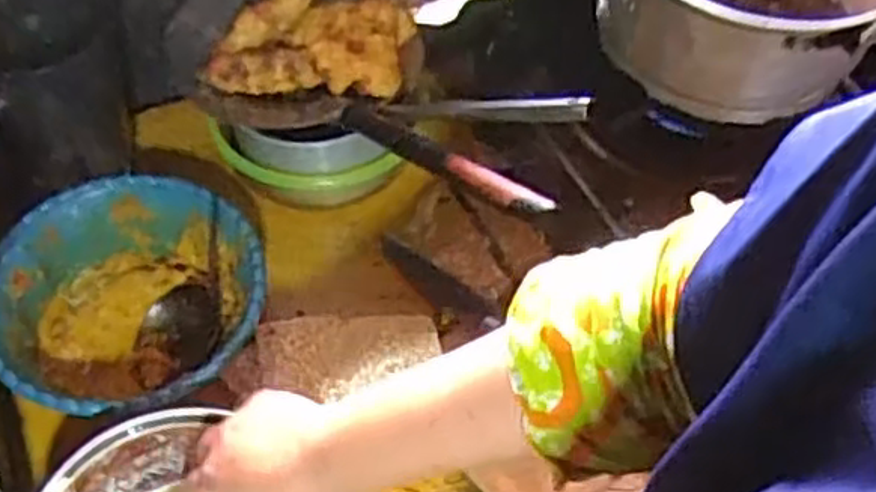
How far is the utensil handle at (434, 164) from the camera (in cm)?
68.5
